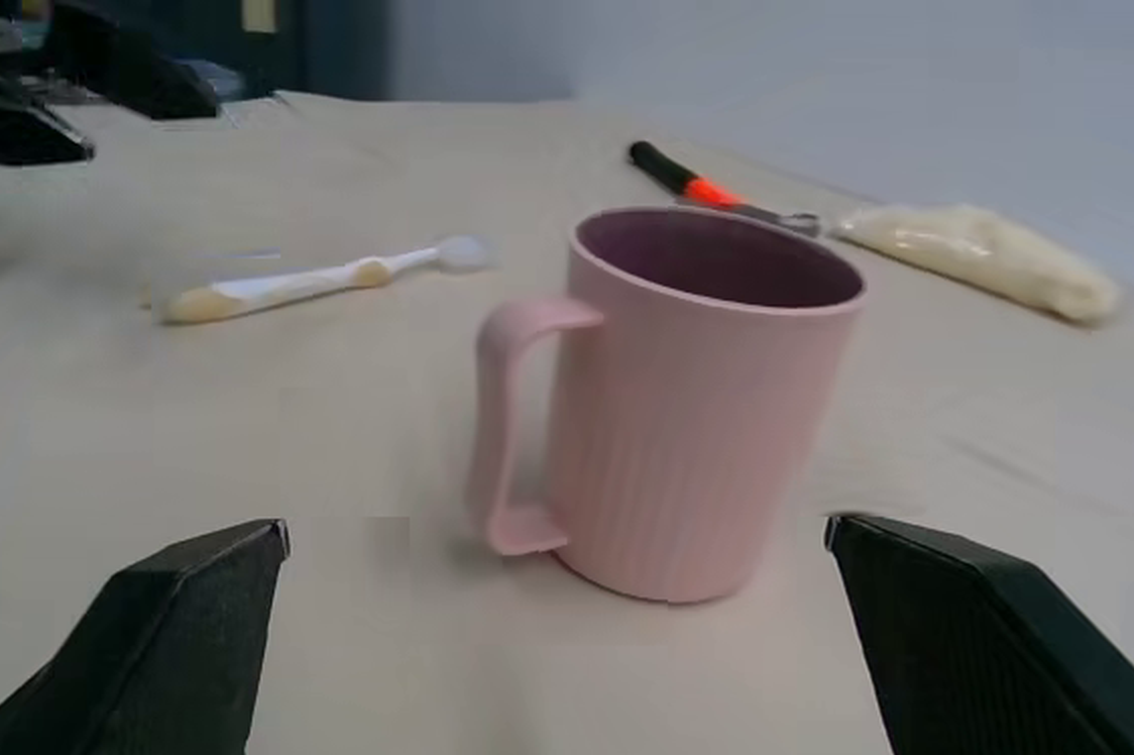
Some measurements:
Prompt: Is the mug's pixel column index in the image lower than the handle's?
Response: no

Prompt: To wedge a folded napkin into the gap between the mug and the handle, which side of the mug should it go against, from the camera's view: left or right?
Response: left

